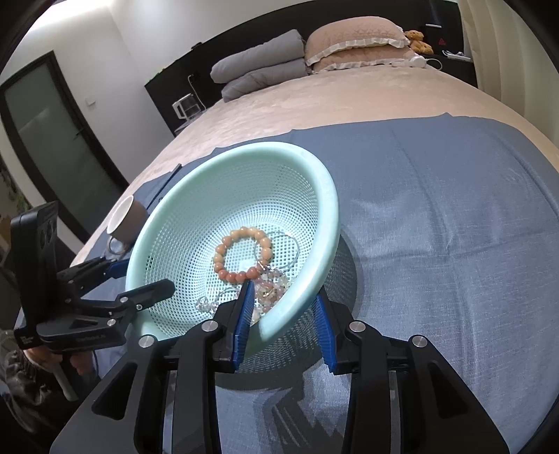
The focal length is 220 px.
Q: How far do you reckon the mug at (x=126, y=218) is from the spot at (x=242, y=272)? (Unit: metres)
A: 0.306 metres
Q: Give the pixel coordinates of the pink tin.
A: no pink tin visible
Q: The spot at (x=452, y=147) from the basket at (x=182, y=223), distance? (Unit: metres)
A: 0.389 metres
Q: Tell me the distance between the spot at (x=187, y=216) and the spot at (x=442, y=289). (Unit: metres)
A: 0.266 metres
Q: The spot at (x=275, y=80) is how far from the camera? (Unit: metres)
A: 1.062 metres
